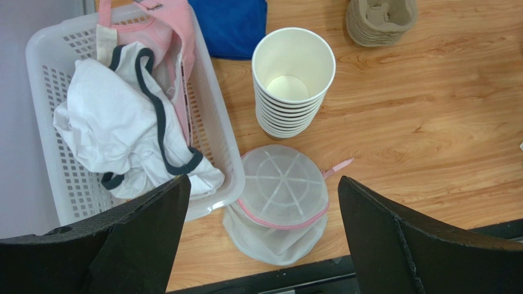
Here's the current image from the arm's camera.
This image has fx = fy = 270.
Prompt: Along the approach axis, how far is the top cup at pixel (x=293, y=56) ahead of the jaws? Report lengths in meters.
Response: 0.221

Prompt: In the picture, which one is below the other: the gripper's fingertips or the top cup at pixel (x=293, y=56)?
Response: the gripper's fingertips

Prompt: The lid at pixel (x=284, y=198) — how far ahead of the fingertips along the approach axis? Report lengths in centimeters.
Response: 13.4

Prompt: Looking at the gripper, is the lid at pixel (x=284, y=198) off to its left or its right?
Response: right

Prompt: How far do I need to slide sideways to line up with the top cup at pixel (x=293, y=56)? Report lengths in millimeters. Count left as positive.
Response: -34

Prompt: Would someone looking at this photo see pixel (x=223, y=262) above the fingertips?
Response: no

